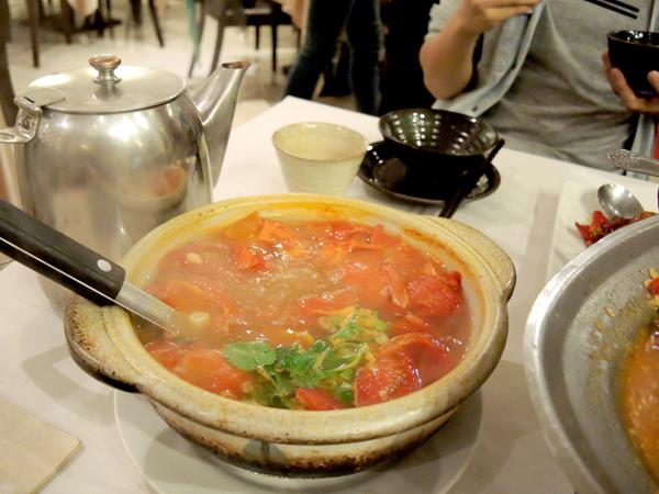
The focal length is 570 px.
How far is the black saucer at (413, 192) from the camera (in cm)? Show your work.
Edges: (360, 166), (497, 189)
Physical size ≈ 14.1 cm
Size in the image = √((497 - 360)² + (189 - 166)²) = 139 px
Distance = focal length · physical size / size in the image = 570 · 14.1 / 139 = 57.8 cm
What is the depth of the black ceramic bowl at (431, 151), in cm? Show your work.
Edges: (379, 130), (499, 138)
Physical size ≈ 12.0 cm
Size in the image = √((499 - 379)² + (138 - 130)²) = 120 px
Distance = focal length · physical size / size in the image = 570 · 12.0 / 120 = 57.0 cm
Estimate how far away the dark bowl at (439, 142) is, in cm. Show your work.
Edges: (378, 129), (499, 137)
Physical size ≈ 12.1 cm
Size in the image = √((499 - 378)² + (137 - 129)²) = 121 px
Distance = focal length · physical size / size in the image = 570 · 12.1 / 121 = 57.0 cm
